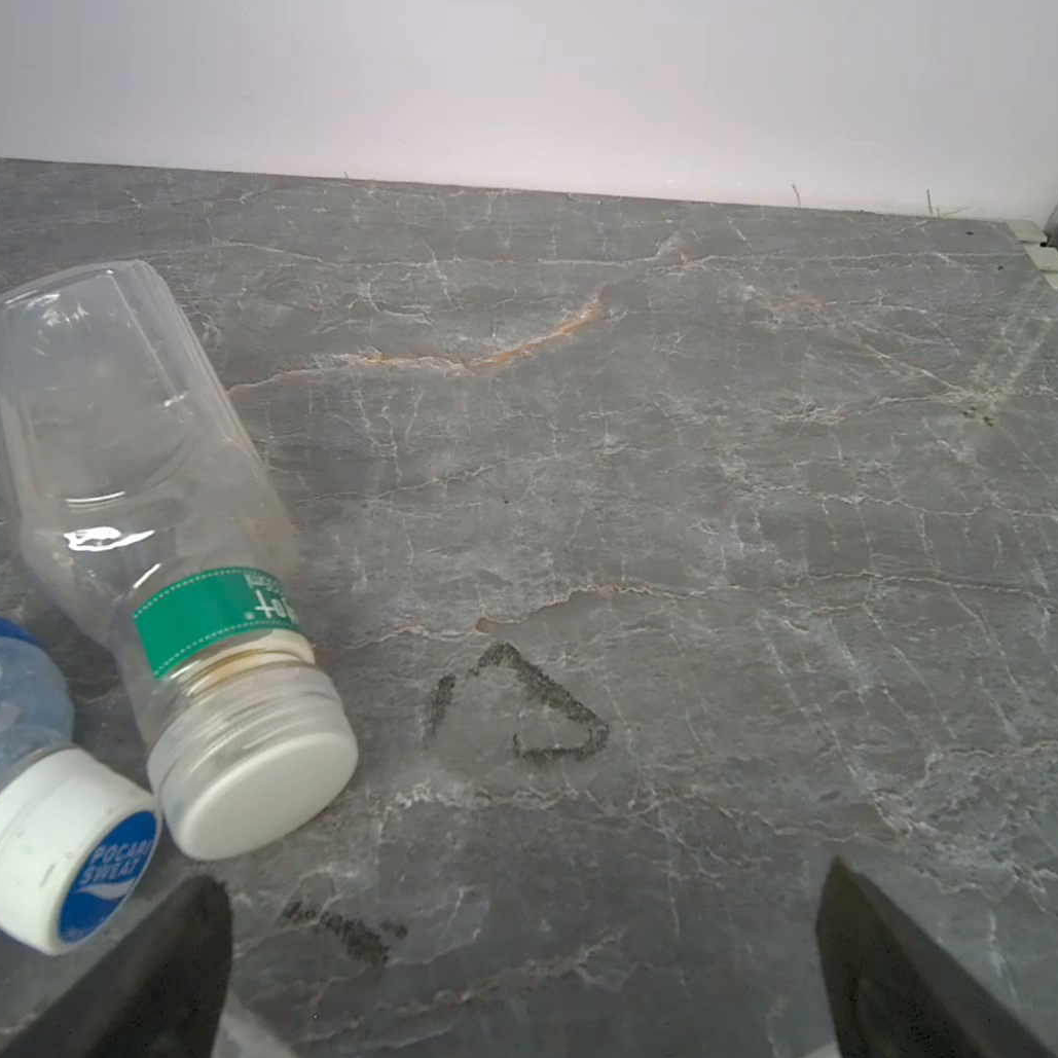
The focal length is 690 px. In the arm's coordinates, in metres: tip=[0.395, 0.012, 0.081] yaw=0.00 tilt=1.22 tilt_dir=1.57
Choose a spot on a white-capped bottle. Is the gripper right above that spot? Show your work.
White-capped bottle: at (153, 531)
Going straight down, the gripper lands at: (520, 1018)
Offset right in the image: about -0.085 m
Offset up in the image: about 0.084 m
Image right, in the arm's axes = (cos(yaw), sin(yaw)) = (cos(0.00), sin(0.00)) = (1.000, 0.000)
Image up, in the arm's axes = (-sin(yaw), cos(yaw)) = (0.000, 1.000)
Move = offset right * image right + offset up * image up = -0.085 * (1.000, 0.000) + 0.084 * (0.000, 1.000) = (-0.085, 0.084) m
New position = tip + move = (0.395, 0.012) + (-0.085, 0.084) = (0.310, 0.096) m
Distance to move = sqrt((-0.085)^2 + 0.084^2) = 0.120 m
Lined up (within 0.02 m)? 0.120 >= 0.02, so no
